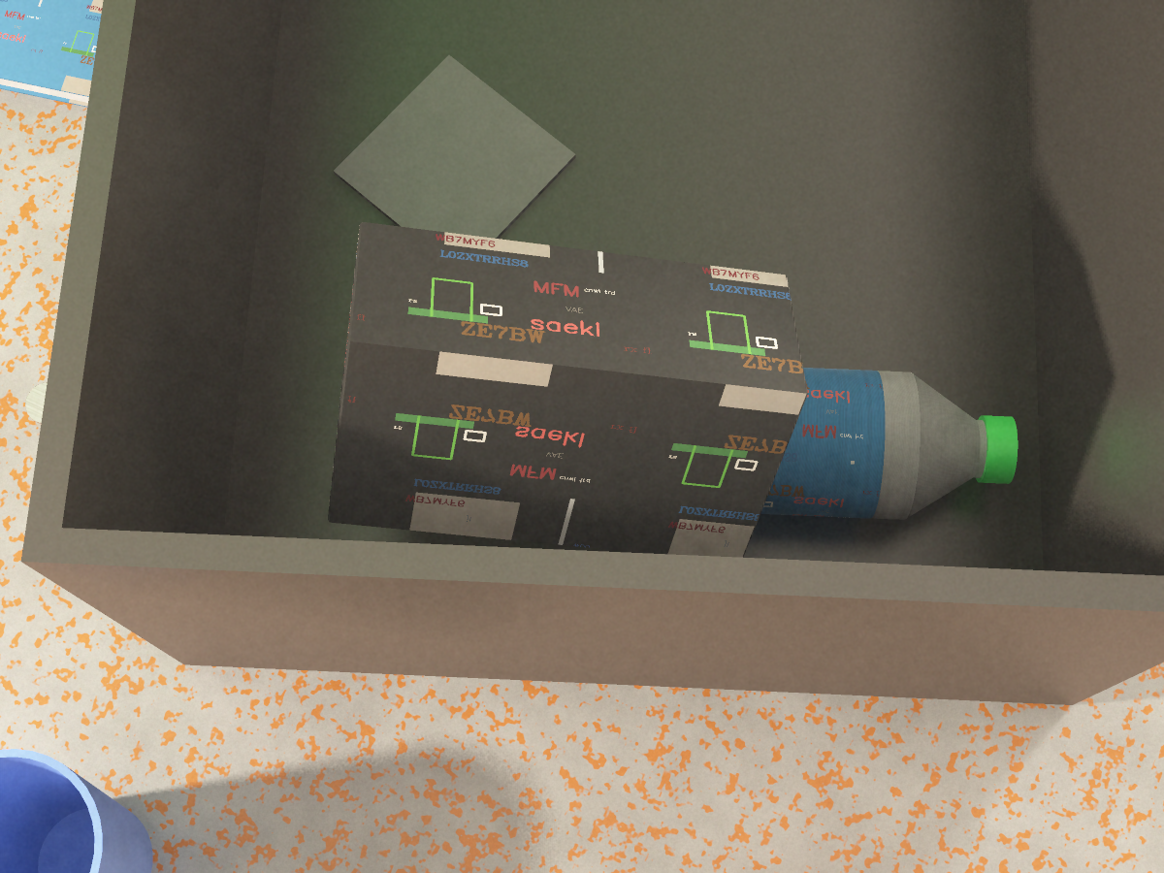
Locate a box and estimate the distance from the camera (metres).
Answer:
[562,394], 0.589 metres

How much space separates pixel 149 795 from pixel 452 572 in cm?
27.3

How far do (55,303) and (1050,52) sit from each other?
49.0cm

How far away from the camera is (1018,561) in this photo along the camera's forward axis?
0.75 m

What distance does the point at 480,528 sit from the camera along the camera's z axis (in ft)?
2.10

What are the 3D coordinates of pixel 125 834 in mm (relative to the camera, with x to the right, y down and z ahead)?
(-184, 160, 664)

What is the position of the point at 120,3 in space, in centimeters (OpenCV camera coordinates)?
(-16.6, -15.6, 59.5)

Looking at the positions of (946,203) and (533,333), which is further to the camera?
(946,203)

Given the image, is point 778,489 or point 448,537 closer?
point 778,489

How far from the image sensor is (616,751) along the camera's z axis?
734 millimetres

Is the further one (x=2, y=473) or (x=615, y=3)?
(x=615, y=3)

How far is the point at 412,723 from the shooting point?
29.09 inches

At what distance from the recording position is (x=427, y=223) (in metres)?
0.80

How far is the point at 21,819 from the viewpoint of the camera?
0.69m

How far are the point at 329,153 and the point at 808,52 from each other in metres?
0.24

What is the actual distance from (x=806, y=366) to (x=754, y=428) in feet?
0.61

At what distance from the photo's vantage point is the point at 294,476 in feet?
2.52

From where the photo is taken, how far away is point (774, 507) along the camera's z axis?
722 mm
